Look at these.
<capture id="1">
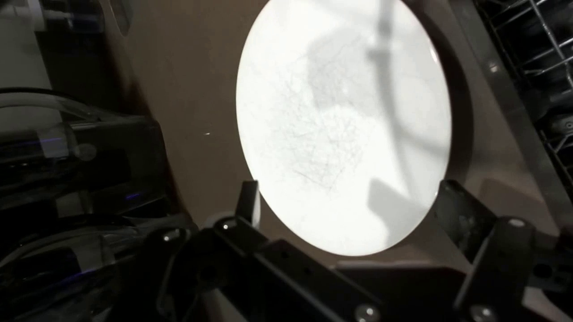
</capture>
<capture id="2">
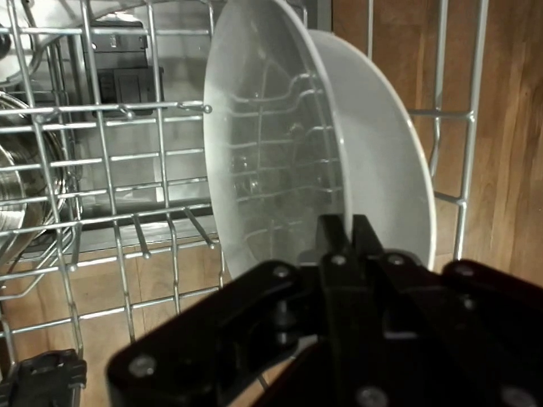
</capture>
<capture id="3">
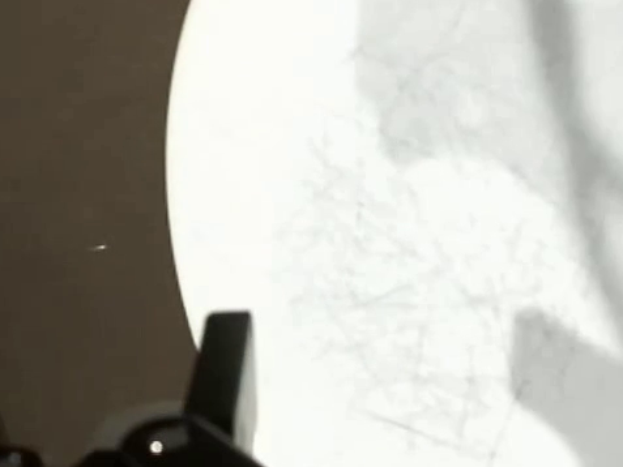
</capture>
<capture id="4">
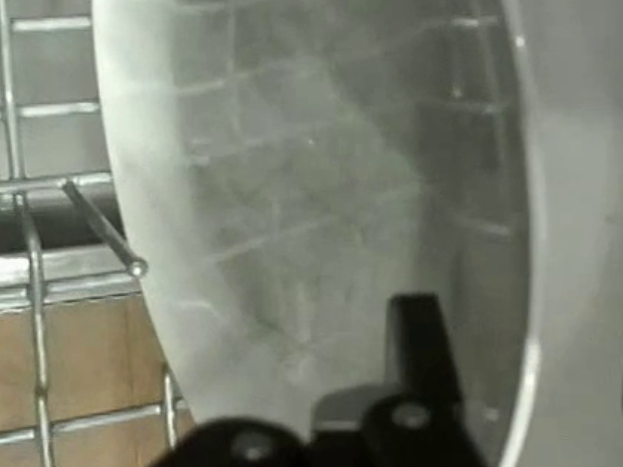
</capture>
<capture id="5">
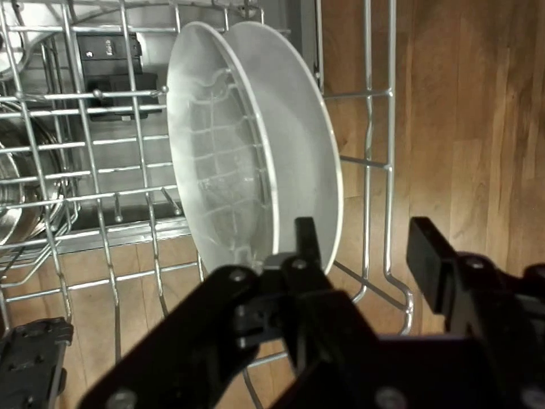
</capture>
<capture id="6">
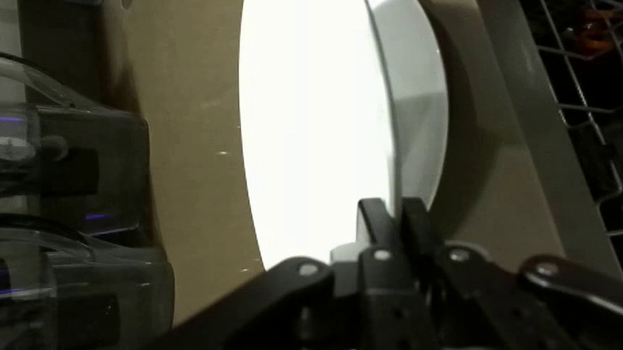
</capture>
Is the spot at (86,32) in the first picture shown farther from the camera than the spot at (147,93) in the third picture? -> yes
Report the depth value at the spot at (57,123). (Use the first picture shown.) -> roughly 0.464 m
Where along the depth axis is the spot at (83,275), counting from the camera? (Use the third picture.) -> roughly 0.412 m
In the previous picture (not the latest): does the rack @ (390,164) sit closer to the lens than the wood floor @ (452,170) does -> yes
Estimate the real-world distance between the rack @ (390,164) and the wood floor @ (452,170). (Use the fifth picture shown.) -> roughly 1.033 m
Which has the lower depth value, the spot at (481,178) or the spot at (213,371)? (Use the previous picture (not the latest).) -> the spot at (213,371)
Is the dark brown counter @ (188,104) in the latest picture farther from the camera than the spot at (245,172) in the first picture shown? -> yes
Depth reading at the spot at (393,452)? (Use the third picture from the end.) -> roughly 0.119 m
